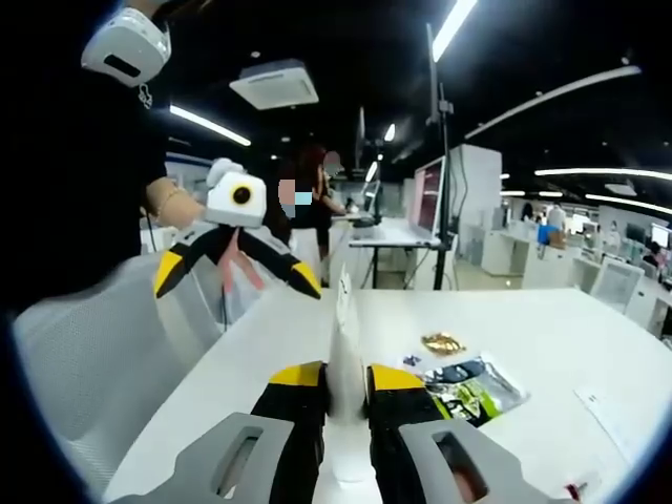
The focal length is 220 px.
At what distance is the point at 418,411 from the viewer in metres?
0.063

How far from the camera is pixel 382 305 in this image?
0.502 metres

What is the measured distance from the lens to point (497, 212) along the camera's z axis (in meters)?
3.308

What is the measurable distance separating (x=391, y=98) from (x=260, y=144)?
3497 millimetres

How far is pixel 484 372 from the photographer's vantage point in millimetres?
254

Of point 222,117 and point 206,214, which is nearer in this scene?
point 206,214

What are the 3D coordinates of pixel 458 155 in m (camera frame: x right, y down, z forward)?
(2.273, -2.223, 3.856)

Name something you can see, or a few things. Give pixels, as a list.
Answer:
- tube [344, 334]
- white chair [95, 357]

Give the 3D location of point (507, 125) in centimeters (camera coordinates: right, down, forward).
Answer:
(282.1, -244.3, 263.0)

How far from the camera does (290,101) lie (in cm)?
249.0

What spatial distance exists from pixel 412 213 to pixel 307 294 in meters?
0.745

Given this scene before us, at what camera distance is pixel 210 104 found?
2434 mm

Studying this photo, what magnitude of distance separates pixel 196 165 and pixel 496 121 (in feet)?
22.166

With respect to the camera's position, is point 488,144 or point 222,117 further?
point 488,144

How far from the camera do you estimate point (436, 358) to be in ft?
0.996

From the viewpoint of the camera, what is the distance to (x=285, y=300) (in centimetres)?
50.3

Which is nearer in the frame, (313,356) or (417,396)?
(417,396)

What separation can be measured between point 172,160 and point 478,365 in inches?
235.34
